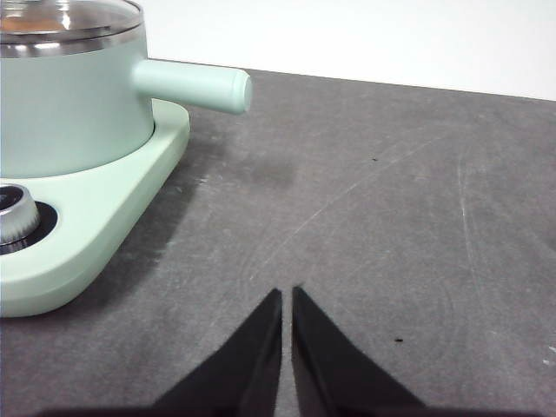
The surface at (76, 76) — depth? Answer in inches. Number only. 9.7
Farther one, the point at (69, 104) or the surface at (391, 89)? surface at (391, 89)
Can you tell how far the surface at (13, 84) is from the camera? Answer in inches. Number only. 9.1
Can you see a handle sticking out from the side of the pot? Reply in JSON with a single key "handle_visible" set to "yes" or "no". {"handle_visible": "yes"}
whats closer to the camera the surface at (259, 354) or the surface at (409, 86) surface at (259, 354)
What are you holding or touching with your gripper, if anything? Nothing
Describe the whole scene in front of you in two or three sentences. A pale mint-green pot with a matching handle and a see-through lid sits on a mint-green base with a silver knob, partly cut off at the left. The rest of the view is mostly a dark grey, scratched surface with a white background behind it. The dark tips of my gripper reach in from the bottom.
